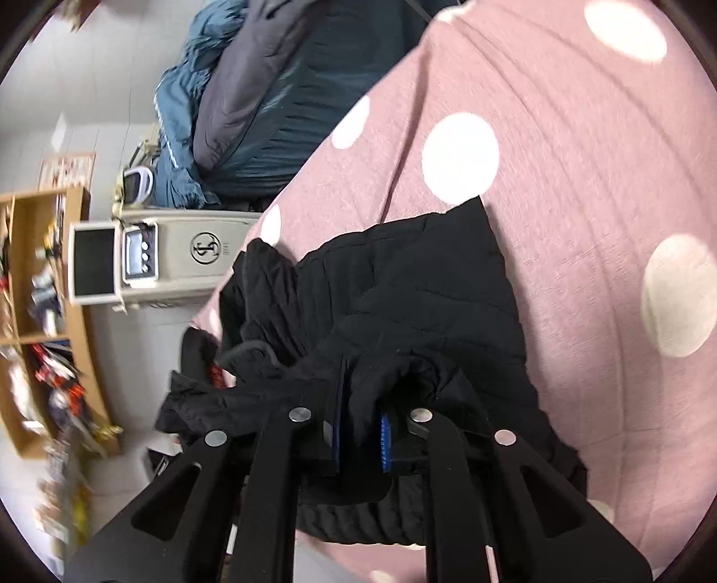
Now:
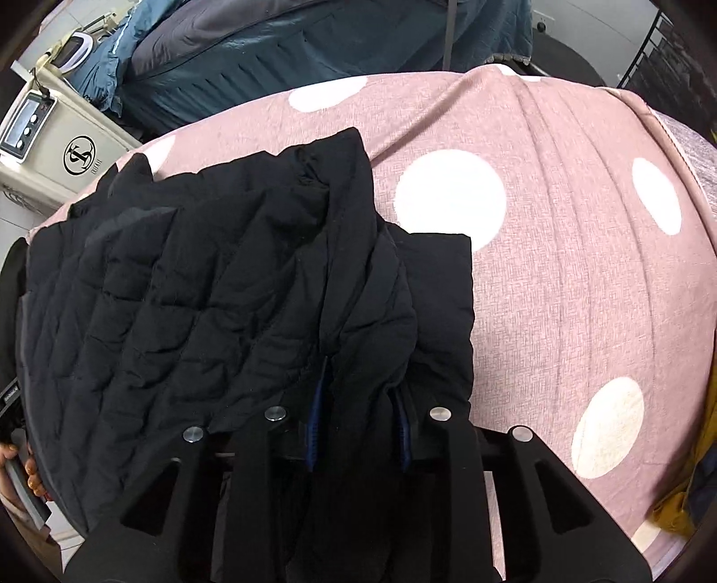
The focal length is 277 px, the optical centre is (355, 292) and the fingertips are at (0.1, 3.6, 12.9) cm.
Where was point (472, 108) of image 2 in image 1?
[439, 72]
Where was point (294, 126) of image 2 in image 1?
[346, 161]
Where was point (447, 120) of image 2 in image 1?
[429, 96]
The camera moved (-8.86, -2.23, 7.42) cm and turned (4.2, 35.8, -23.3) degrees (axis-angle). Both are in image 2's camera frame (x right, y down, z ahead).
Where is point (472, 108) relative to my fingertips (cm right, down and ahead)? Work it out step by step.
Same point in image 1: (439, 72)
Lens distortion: too large to triangulate
Depth ~ 20.4 cm
Right of the camera ~ 11.1 cm
Down from the camera ~ -17.6 cm
From the fingertips = (right, down, depth) - fingertips = (11.1, -17.6, 20.4) - (0.1, 3.6, 12.9) = (11.0, -21.2, 7.5) cm
Between the fingers? no
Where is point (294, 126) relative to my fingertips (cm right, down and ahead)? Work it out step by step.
Same point in image 1: (346, 161)
Lens distortion: too large to triangulate
Depth ~ 23.0 cm
Right of the camera ~ -6.0 cm
Down from the camera ~ -16.2 cm
From the fingertips = (right, down, depth) - fingertips = (-6.0, -16.2, 23.0) - (0.1, 3.6, 12.9) = (-6.1, -19.8, 10.1) cm
Between the fingers? no
